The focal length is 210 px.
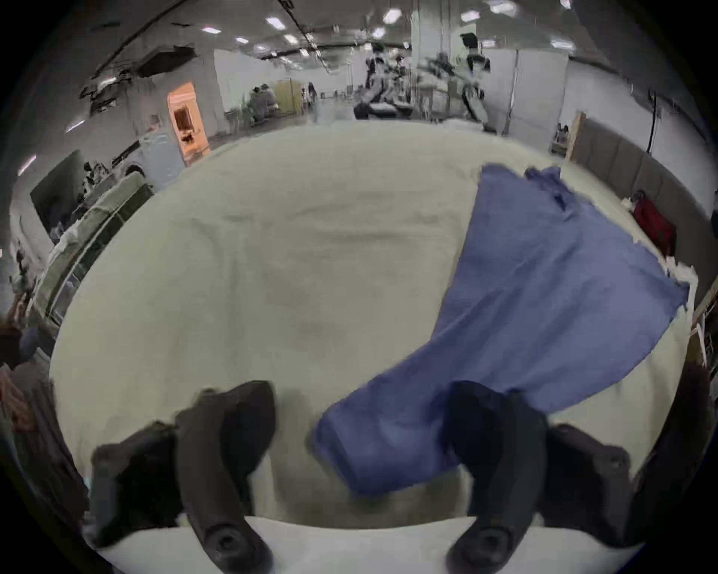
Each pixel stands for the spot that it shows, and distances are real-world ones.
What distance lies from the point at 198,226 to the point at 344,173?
0.723 ft

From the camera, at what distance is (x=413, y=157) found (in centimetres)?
32.8

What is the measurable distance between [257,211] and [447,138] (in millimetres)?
556

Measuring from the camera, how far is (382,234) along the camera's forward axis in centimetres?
18.2

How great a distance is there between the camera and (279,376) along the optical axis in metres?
0.111

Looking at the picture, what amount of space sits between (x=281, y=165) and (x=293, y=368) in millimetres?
367

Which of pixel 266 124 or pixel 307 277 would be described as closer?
pixel 307 277

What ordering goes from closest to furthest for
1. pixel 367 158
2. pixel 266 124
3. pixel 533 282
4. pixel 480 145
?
pixel 533 282 < pixel 367 158 < pixel 480 145 < pixel 266 124

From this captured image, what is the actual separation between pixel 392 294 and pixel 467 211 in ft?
0.465

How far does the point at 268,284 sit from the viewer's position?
15.4cm

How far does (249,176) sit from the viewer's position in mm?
320

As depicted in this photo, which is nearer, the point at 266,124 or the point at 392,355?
the point at 392,355

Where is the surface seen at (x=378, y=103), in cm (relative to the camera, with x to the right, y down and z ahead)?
(31.2, -299.7, 260.6)

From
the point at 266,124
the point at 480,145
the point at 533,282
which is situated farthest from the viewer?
the point at 266,124

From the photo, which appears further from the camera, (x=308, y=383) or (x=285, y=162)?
(x=285, y=162)

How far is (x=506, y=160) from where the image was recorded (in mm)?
378

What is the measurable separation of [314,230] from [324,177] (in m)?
0.134

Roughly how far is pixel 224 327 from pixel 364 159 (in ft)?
1.087

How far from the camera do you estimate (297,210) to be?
0.722ft

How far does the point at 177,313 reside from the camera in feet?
0.466

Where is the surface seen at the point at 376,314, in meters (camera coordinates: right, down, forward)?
(0.010, 0.017, 0.133)

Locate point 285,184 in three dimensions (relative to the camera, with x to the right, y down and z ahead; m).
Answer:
(-0.107, -0.149, 0.273)

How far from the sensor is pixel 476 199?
0.218 metres
